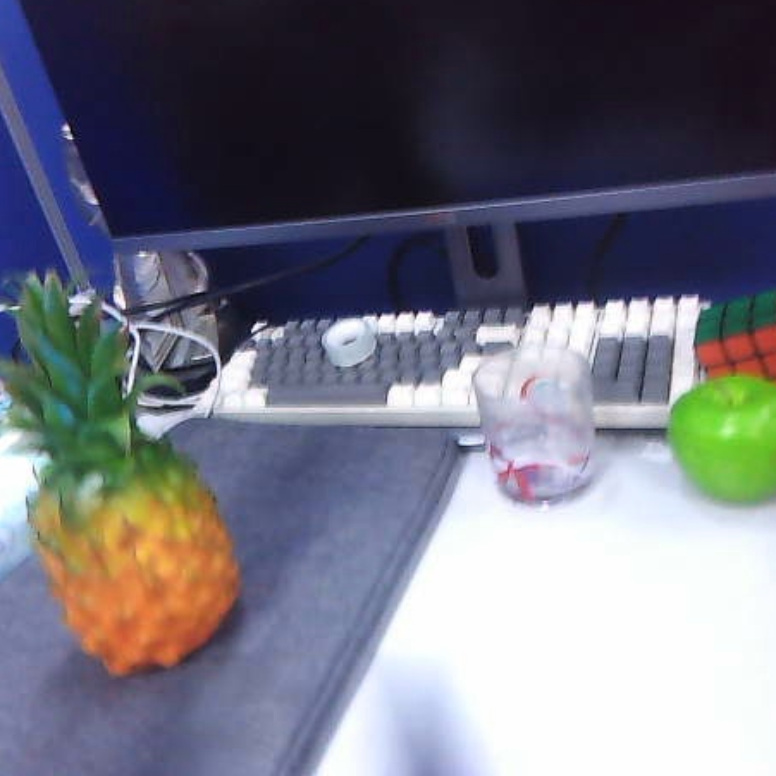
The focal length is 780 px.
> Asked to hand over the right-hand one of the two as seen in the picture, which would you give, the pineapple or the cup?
the cup
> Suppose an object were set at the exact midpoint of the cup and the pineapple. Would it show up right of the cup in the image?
no
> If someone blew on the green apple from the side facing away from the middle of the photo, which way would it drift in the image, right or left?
left
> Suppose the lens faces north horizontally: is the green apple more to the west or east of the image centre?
east
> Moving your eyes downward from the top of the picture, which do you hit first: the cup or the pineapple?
the cup
